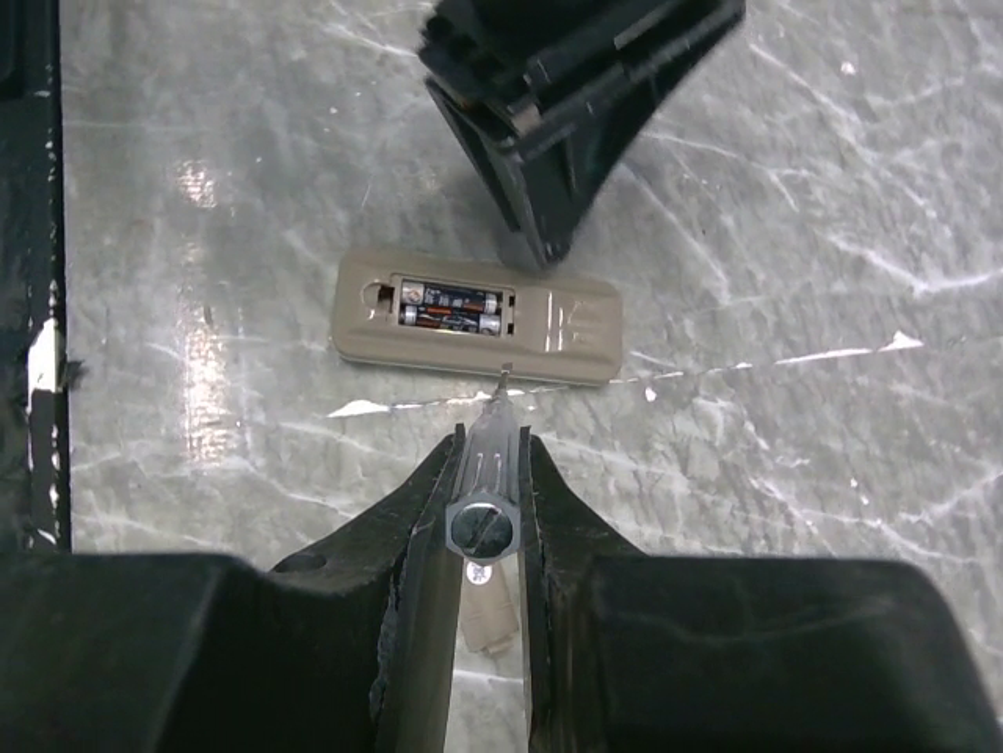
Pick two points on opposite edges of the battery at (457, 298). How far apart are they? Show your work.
Actual size ~ 4.3 cm
Edges: (402, 292), (499, 303)
Apparent size = sqrt((499 - 402)**2 + (303 - 292)**2) = 98 px
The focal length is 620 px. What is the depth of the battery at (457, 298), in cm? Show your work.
Distance = focal length * actual size / apparent size = 620 * 4.3 / 98 = 27.2 cm
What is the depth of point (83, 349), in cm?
25.4
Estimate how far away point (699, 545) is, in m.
0.296
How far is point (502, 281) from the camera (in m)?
0.278
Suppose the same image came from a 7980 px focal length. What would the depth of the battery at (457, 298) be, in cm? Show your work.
Distance = focal length * actual size / apparent size = 7980 * 4.3 / 98 = 350.1 cm
